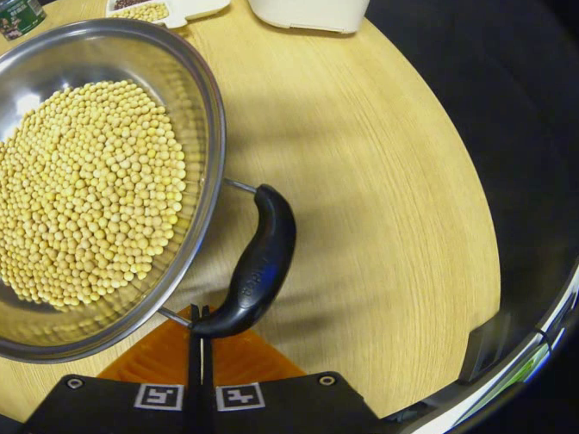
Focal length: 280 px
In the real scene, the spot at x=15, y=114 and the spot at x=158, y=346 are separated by 266 mm, point to point.
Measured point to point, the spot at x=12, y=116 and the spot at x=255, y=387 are 303 mm apart.
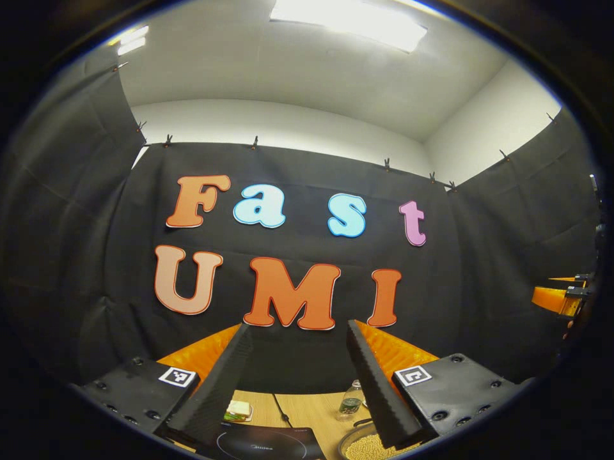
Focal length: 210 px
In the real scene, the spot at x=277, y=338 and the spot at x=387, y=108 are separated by 2869 mm, point to point.
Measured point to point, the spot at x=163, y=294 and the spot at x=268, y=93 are 2755 mm apart.
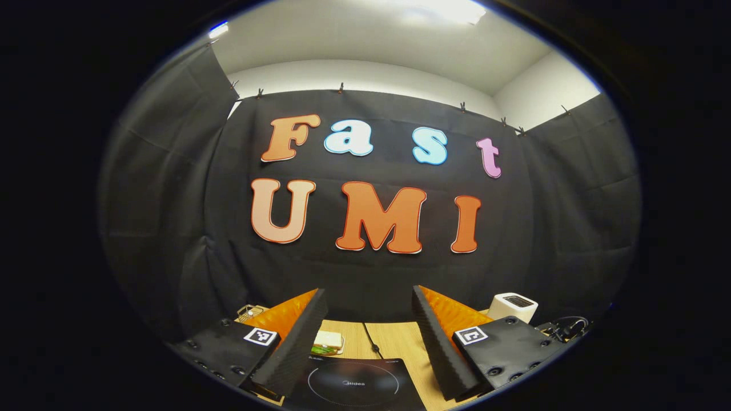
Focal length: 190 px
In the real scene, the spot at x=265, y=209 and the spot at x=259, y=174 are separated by 190 mm, point to point.
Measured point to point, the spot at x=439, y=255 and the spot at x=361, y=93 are 1091 mm apart.
